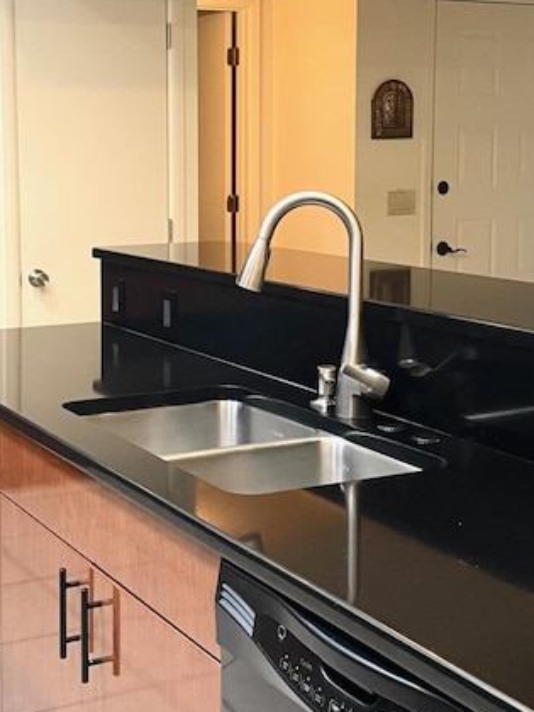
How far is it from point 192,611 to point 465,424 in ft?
2.09

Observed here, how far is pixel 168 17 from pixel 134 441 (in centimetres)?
242

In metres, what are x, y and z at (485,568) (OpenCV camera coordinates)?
(0.26, 0.25, 1.52)

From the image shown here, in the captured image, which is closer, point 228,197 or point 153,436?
point 153,436

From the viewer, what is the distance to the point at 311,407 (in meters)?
2.44

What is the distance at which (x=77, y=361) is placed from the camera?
2961 mm

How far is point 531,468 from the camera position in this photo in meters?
1.98

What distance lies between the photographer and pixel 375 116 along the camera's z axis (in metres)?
5.47

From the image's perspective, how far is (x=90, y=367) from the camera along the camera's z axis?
9.53 ft

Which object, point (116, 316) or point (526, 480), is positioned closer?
point (526, 480)

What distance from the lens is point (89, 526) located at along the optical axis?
2.11 m

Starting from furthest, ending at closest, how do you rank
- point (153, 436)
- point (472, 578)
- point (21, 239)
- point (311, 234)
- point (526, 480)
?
point (311, 234) > point (21, 239) > point (153, 436) > point (526, 480) > point (472, 578)

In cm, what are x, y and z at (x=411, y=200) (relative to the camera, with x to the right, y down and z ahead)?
(66, -71, 567)

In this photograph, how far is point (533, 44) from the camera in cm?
594

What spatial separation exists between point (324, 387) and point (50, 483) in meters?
0.56

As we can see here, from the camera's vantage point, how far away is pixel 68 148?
14.5ft

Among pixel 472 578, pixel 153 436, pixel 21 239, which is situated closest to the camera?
pixel 472 578

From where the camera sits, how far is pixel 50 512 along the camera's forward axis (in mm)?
2270

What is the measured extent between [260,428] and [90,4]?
234cm

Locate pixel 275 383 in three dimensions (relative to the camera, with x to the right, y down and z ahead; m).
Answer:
(0.02, 0.06, 2.71)

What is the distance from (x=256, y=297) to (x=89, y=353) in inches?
20.1

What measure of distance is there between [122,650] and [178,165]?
9.43 feet

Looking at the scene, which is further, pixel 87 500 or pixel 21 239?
pixel 21 239
